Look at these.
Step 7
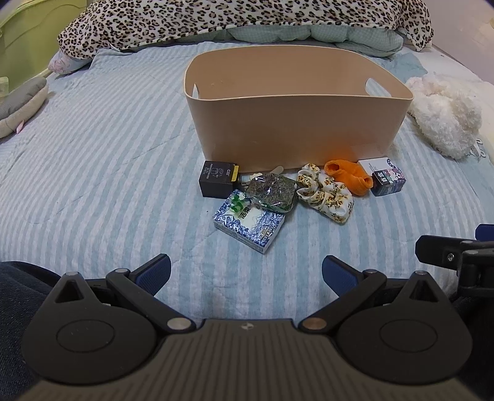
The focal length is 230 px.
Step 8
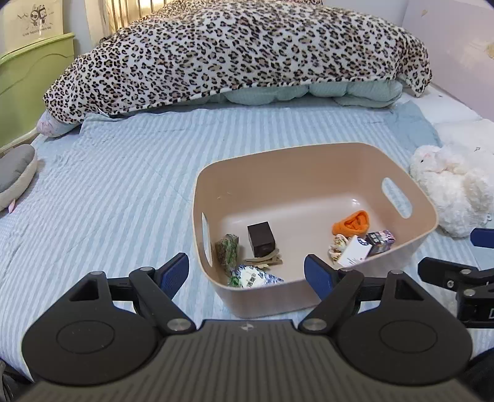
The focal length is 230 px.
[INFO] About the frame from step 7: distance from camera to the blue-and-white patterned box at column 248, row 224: 8.8 in
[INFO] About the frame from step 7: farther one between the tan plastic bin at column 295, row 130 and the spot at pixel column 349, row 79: The spot at pixel column 349, row 79
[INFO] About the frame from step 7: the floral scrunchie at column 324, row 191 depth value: 9.4 in
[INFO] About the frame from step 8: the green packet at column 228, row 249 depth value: 12.0 in
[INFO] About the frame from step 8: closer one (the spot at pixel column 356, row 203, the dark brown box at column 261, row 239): The dark brown box at column 261, row 239
